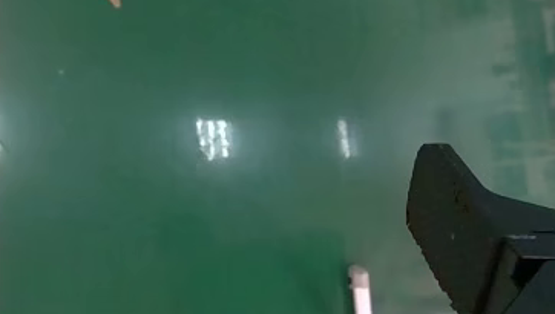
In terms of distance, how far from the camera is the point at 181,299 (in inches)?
52.91

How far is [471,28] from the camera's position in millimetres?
2602

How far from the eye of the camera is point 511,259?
0.391 feet

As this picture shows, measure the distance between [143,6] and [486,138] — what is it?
1.66 m

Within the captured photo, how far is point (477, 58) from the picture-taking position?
261.5 cm

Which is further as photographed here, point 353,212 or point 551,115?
point 551,115

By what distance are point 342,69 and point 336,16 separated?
14.9 cm

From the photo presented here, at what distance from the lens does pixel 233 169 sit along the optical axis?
148.9 cm

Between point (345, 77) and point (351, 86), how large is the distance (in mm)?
33

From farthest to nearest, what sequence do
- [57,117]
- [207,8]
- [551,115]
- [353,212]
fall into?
[551,115] → [353,212] → [207,8] → [57,117]

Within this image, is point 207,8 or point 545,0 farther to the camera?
point 545,0

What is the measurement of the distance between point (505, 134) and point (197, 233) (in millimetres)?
1717

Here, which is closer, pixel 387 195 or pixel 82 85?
pixel 82 85

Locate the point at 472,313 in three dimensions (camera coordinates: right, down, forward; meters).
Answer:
(0.035, 0.029, 0.132)

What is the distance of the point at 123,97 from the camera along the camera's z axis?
127.5cm

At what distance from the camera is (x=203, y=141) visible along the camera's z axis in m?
1.43

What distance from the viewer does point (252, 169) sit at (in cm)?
153.5

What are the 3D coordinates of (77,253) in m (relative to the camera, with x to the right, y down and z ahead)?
(-0.358, 0.174, 1.166)

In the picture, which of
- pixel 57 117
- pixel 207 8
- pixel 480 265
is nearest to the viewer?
pixel 480 265

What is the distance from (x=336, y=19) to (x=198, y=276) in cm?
83.8

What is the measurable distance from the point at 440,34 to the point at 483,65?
330mm

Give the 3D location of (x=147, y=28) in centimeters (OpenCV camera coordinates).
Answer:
(-26.6, -26.4, 134.1)

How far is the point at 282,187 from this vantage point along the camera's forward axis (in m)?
1.61
